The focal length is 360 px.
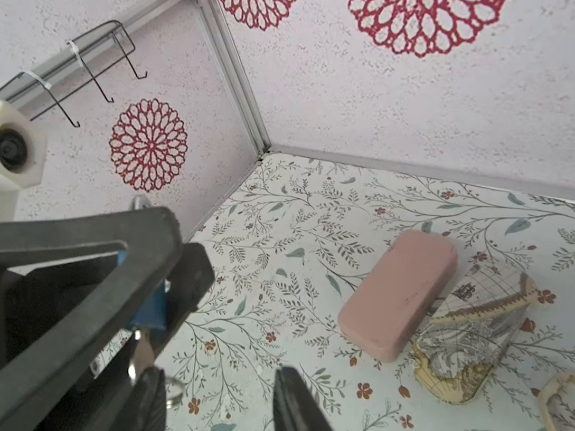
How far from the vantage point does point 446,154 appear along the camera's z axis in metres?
0.625

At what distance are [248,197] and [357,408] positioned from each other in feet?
1.339

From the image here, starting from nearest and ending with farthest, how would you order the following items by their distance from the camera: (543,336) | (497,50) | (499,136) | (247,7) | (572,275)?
1. (543,336)
2. (572,275)
3. (497,50)
4. (499,136)
5. (247,7)

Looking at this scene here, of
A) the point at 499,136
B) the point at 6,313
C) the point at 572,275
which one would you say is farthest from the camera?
the point at 499,136

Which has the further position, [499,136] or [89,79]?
[499,136]

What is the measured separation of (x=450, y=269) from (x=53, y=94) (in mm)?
592

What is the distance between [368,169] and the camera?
2.191ft

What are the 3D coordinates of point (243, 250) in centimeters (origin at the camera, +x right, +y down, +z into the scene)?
(-8.2, 5.6, 61.9)

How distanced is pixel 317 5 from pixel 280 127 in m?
0.285

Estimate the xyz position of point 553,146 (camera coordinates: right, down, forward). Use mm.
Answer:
(338, -89, 534)

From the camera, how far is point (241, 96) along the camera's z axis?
2.552 feet

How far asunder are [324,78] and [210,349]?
0.469 m

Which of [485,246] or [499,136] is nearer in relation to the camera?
[485,246]

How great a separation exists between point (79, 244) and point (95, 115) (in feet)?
1.836

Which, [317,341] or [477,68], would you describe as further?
[477,68]

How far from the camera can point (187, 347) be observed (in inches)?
20.35

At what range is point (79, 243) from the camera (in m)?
0.094

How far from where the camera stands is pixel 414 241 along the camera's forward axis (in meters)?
0.496

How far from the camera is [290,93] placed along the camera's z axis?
72.0cm

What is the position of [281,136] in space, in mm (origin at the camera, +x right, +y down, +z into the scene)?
(-20, -173, 825)

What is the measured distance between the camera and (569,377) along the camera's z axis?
37.3 centimetres

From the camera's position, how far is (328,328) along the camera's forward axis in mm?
482

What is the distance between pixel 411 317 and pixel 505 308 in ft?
0.280
